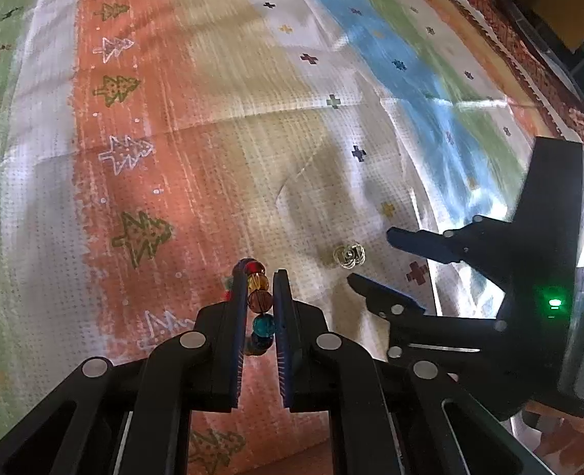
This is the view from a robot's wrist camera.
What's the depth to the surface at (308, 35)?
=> About 306 millimetres.
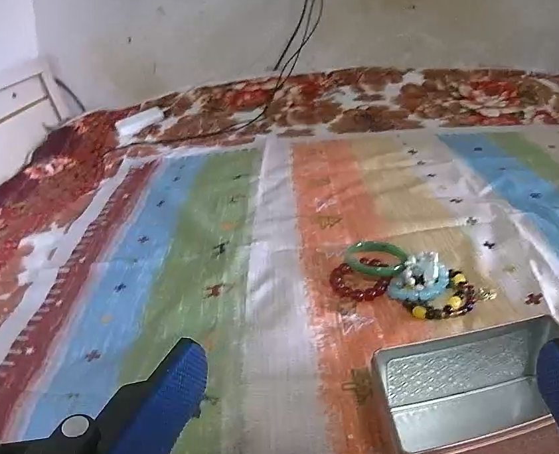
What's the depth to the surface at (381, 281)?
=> About 433 millimetres.
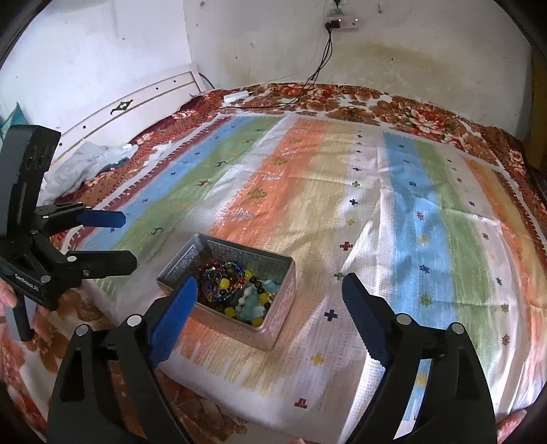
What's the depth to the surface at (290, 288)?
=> About 223 millimetres.
